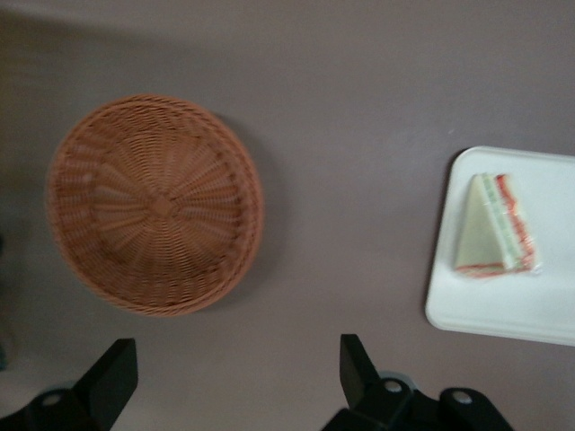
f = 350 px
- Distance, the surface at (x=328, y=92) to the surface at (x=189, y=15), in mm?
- About 216 millimeters
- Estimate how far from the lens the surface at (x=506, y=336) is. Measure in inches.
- About 20.2 inches
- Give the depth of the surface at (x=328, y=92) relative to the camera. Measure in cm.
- About 47.7 centimeters
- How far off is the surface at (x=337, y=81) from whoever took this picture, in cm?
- About 47.4 centimeters
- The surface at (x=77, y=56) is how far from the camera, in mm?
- About 486 millimeters
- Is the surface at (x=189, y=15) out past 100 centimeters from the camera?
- No
